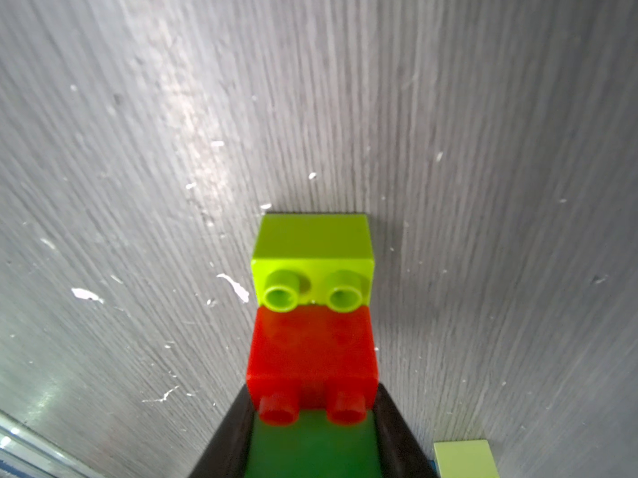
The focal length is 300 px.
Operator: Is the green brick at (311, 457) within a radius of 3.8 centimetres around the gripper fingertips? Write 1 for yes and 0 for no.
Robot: 1
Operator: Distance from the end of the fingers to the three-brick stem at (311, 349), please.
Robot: Looks like 2.9 centimetres.
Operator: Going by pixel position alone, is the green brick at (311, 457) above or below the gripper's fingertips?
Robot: In the 2D image, the green brick at (311, 457) is below the gripper's fingertips.
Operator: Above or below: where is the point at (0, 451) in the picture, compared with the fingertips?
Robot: The point at (0, 451) appears below the fingertips in the picture.
